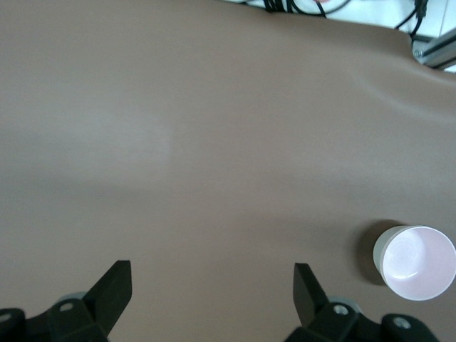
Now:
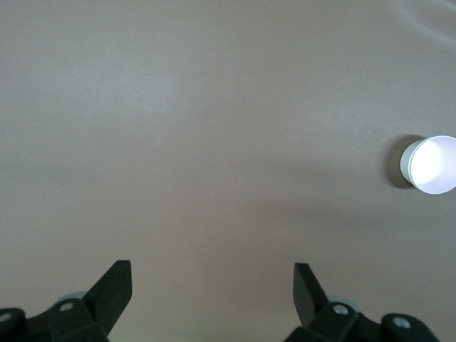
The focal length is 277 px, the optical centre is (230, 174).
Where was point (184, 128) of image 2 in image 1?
[109, 212]
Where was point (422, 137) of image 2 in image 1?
[399, 223]
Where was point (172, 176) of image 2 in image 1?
[94, 267]
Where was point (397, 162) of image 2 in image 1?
[369, 251]
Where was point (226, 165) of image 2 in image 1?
[158, 255]
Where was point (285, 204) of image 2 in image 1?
[231, 302]
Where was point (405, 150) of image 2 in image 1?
[378, 238]
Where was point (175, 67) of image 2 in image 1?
[99, 142]
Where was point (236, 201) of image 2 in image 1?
[172, 299]
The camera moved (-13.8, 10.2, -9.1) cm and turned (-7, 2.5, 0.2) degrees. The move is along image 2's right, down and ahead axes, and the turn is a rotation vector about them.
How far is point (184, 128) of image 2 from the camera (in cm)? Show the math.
Match in image 1: (109, 212)
Lens distortion: small
Corrected for the turn = (109, 212) rotated by (7, -2.5, -0.2) degrees = (96, 179)
Parallax in x = 96 − 184 = -88 px
Pixels from centre = 96 − 230 = -134 px
Depth = (focal length × move right − pixels from centre × move ahead) ÷ parallax = (277 × (-13.8) − (-134) × (-9.1)) ÷ (-88) = (-3822.6 − 1219.4) ÷ (-88) = -5042 ÷ (-88) = 57.3 cm
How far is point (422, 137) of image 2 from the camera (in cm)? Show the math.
Match in image 1: (399, 223)
Lens distortion: small
Corrected for the turn = (399, 223) rotated by (7, -2.5, -0.2) degrees = (381, 187)
Parallax in y = 187 − 137 = 50 px
Pixels from centre = 187 − 174 = 13 px
Depth = (focal length × move down − pixels from centre × move ahead) ÷ parallax = (277 × 10.2 − 13 × (-9.1)) ÷ 50 = (2825.4 − (-118.3)) ÷ 50 = 2943.7 ÷ 50 = 58.9 cm
